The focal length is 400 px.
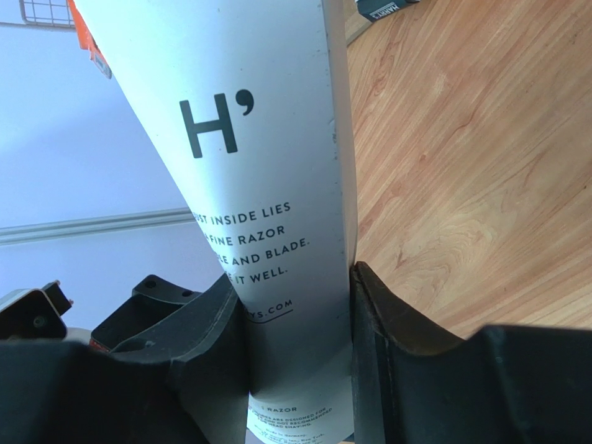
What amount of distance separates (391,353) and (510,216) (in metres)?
0.266

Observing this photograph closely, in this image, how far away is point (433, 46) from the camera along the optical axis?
0.337 metres

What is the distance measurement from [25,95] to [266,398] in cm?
76.0

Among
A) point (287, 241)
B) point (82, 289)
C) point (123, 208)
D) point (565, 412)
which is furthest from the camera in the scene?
point (123, 208)

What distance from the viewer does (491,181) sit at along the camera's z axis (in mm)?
302

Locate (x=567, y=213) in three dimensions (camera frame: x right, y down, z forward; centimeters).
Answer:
(17.4, -0.5, 25.1)

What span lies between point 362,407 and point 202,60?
0.088m

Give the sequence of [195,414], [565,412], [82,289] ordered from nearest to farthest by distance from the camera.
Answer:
[565,412], [195,414], [82,289]

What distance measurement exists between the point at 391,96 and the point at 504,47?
5.15 inches

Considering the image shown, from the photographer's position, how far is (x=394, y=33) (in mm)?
380

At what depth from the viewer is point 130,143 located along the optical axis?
84.3 cm

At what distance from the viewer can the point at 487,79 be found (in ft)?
0.960

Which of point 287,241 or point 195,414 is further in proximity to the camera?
point 287,241

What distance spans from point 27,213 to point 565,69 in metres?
1.039

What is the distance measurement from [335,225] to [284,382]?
0.053 meters

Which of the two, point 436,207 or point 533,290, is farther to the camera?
point 436,207

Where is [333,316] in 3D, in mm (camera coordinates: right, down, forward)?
(11, 27, 114)

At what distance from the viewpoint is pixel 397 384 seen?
0.206 feet

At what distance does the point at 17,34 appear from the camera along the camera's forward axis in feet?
1.953

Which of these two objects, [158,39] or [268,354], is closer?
[158,39]

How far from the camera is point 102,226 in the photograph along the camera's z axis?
40.07 inches

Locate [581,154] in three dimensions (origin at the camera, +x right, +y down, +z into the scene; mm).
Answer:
(174, -41, 239)

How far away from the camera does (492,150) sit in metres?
0.297
